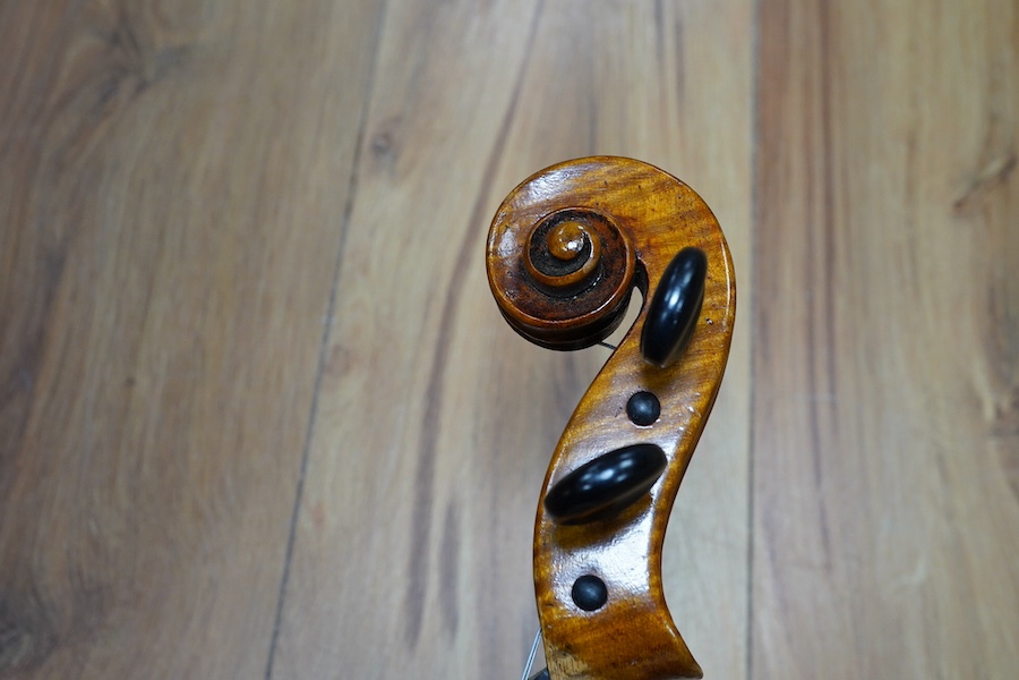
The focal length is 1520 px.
For a two-finger grasp, how wide is the spiral carving near (561, 274)? (in centimeters) Reply in plain English. To fit around the spiral carving near (561, 274), the fingers should spread 2.8 cm.
need distance the black ebony tuning peg near (606, 484) to the spiral carving near (561, 274)
(in centimeters) Reply in plain English. The distance of the black ebony tuning peg near (606, 484) from the spiral carving near (561, 274) is about 4.4 cm.
What's the range from the camera to the black ebony tuning peg near (606, 484)? (in centimeters) Reply in plain English. In this image, the depth of the black ebony tuning peg near (606, 484) is roughly 24.5 cm.
What's the distance to the spiral carving near (561, 274) from the camera position? (in centimeters) Reply in plain English. The estimated depth of the spiral carving near (561, 274) from the camera is 27.2 cm.
